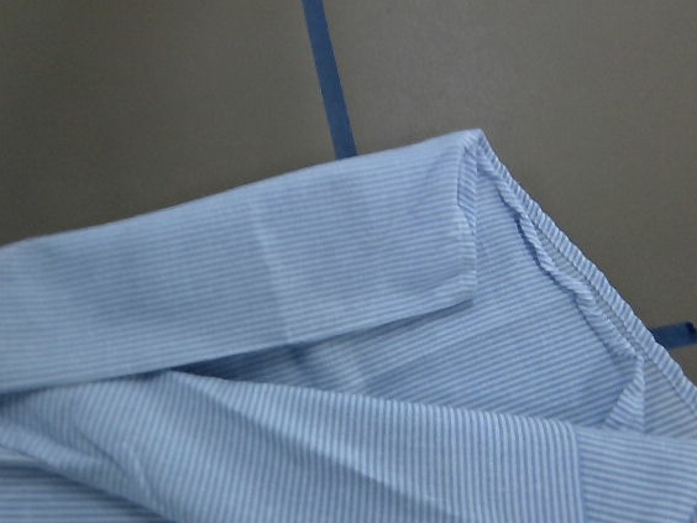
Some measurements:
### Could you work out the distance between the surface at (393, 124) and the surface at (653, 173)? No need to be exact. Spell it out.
twelve centimetres

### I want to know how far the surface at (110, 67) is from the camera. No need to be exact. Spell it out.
twenty-eight centimetres

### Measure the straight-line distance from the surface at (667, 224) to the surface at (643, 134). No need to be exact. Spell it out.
four centimetres

